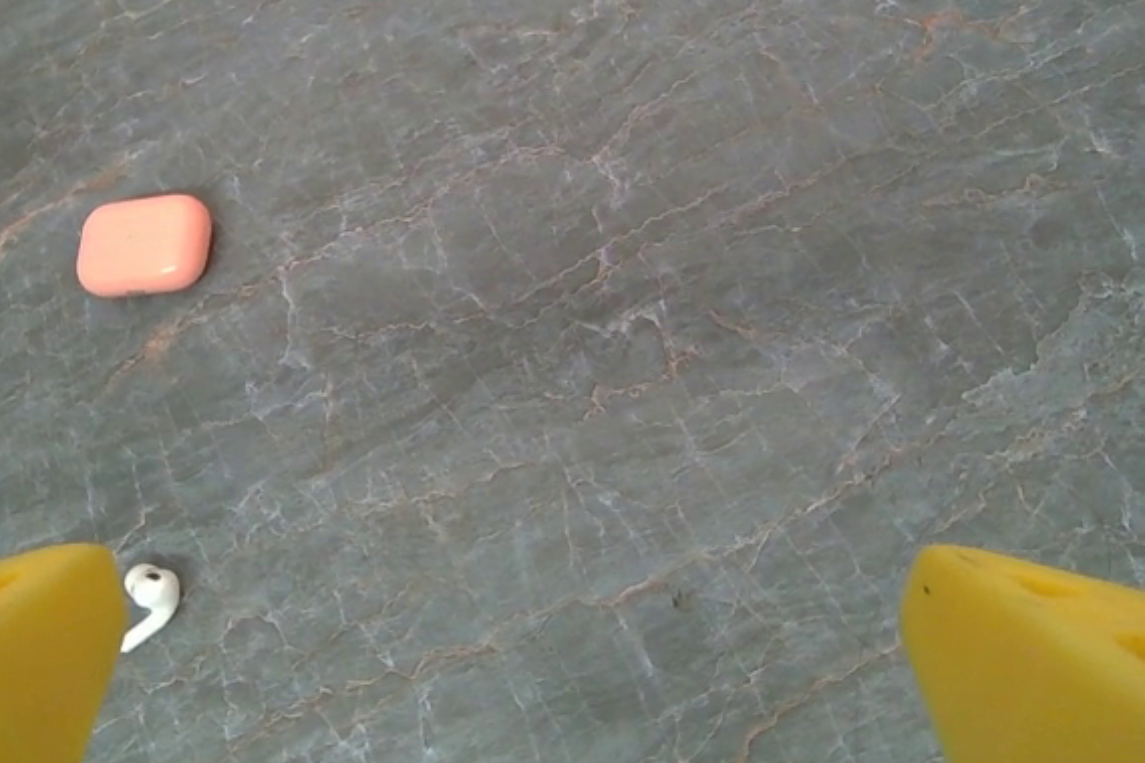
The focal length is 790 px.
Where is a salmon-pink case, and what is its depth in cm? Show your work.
Position in the image: (145, 246)
Edge pixels: (79, 252), (209, 239)
Size in pixels = sqrt((209 - 79)**2 + (252 - 239)**2) = 131 px
Actual size ~ 6.0 cm
Depth = focal length * actual size / size in pixels = 790 * 6.0 / 131 = 36.2 cm
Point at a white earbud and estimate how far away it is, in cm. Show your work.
Position in the image: (149, 584)
Edge pixels: (149, 636), (154, 566)
Size in pixels = sqrt((154 - 149)**2 + (636 - 566)**2) = 70 px
Actual size ~ 2.6 cm
Depth = focal length * actual size / size in pixels = 790 * 2.6 / 70 = 29.3 cm
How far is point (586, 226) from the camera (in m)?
0.33
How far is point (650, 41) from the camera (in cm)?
35.5
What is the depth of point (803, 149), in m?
0.32
